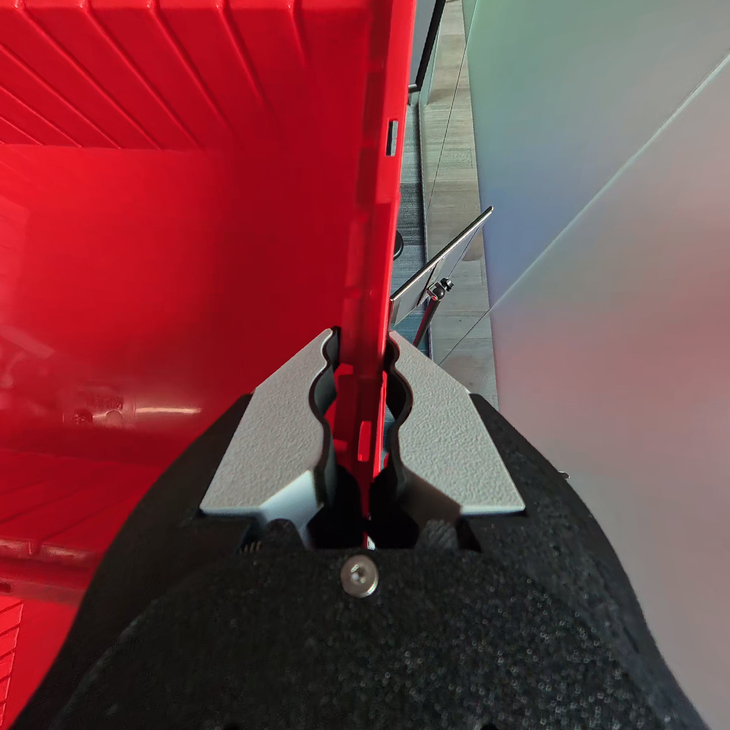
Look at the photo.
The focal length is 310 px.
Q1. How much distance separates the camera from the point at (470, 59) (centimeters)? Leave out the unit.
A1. 98.0

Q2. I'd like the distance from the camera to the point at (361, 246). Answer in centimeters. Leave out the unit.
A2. 13.1

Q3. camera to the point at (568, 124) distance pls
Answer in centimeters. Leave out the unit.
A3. 50.1

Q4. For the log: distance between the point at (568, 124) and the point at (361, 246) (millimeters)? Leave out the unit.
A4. 604

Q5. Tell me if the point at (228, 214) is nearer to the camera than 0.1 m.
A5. No.

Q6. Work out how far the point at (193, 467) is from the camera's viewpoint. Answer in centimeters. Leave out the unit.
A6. 7.2

